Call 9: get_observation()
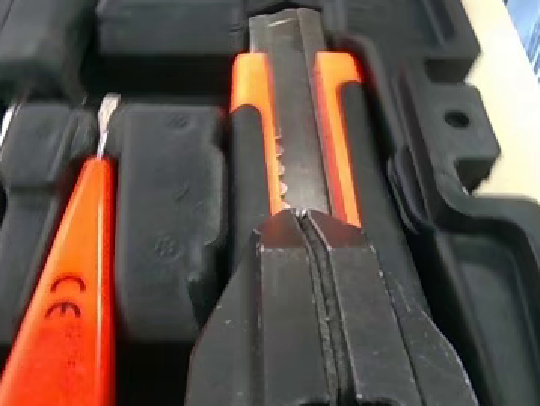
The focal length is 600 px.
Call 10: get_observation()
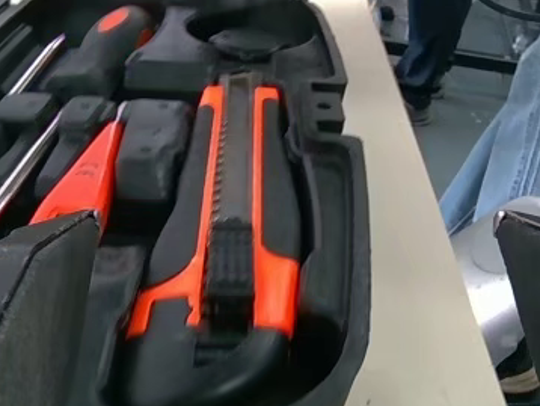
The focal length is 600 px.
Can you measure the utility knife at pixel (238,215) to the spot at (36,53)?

6.1 inches

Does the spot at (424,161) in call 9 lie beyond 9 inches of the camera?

no

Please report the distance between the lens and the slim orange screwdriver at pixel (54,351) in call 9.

3.5 inches

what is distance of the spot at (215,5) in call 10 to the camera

10.5 inches

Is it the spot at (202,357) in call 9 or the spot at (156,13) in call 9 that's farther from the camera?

the spot at (156,13) in call 9

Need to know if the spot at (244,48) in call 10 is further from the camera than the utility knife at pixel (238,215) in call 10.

yes

